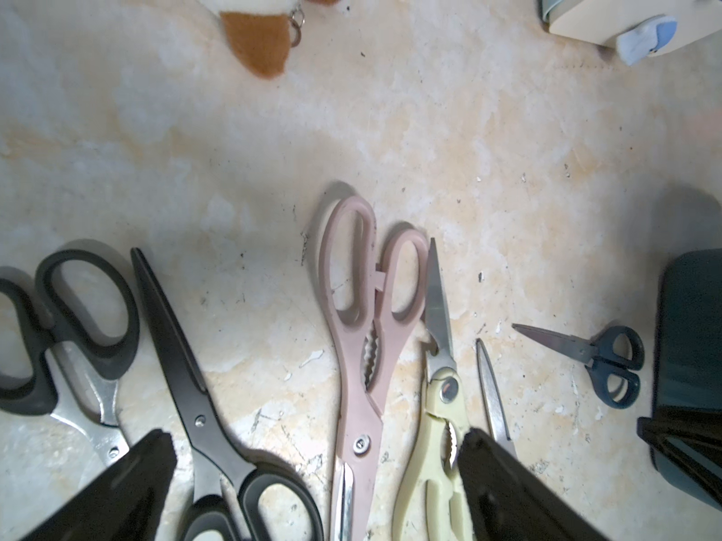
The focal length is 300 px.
<question>the depth at the spot at pixel <500, 474> in inches? Number only.</question>
<answer>3.5</answer>
<question>From the camera's viewpoint, is the spot at pixel <582, 382> closer in than the spot at pixel <428, 463>? Answer yes or no.</question>
<answer>No</answer>
<question>The spot at pixel <349, 289> is how far from the spot at pixel <428, 463> in inches? Number only.</question>
<answer>4.4</answer>
<question>For this image, determine the depth of the spot at pixel <620, 503>. Use inches. Number only.</question>
<answer>12.4</answer>
